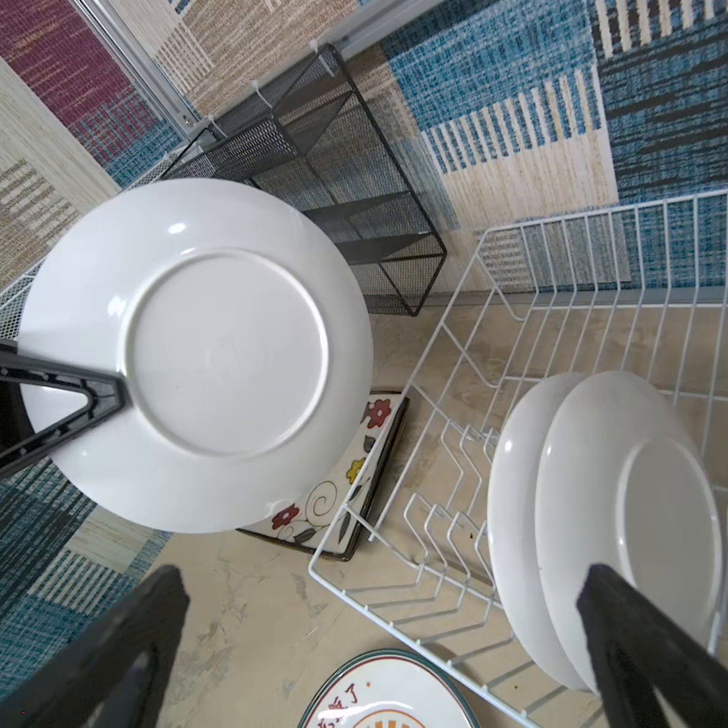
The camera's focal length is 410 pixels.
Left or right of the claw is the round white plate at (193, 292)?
Left.
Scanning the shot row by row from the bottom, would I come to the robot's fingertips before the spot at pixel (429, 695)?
No.
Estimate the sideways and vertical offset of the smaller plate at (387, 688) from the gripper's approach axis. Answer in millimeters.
6 millimeters to the right, then 320 millimeters down.
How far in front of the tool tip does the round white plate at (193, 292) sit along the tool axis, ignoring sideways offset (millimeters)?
~149 millimeters.
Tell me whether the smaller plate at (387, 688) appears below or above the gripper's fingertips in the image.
Below.
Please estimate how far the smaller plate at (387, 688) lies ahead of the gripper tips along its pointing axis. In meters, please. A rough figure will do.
~0.14 meters.
